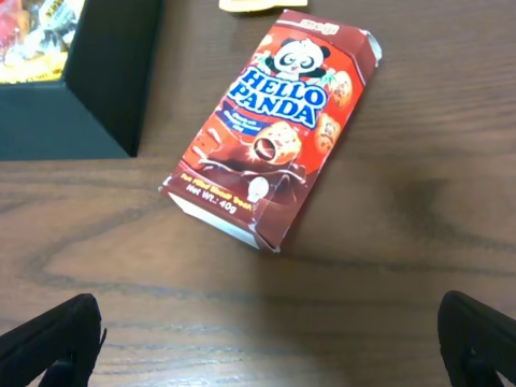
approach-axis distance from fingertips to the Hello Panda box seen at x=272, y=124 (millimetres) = 114
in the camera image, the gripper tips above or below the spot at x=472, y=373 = above
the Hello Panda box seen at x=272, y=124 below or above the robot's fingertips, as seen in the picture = above
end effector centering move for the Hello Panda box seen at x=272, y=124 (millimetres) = right by 4, up by 26
